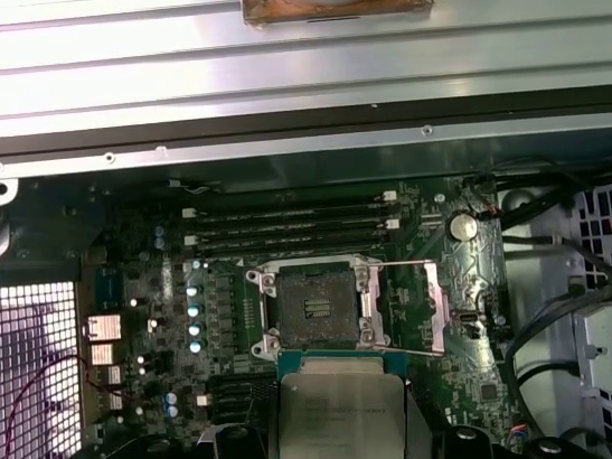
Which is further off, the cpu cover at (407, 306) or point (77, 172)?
the cpu cover at (407, 306)
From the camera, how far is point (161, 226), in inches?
about 13.4 inches
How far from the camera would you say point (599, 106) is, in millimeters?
about 184 millimeters
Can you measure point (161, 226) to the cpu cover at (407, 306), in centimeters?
about 19.5 centimeters
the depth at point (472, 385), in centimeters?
about 32.5 centimeters
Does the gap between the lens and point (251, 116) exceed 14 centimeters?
yes
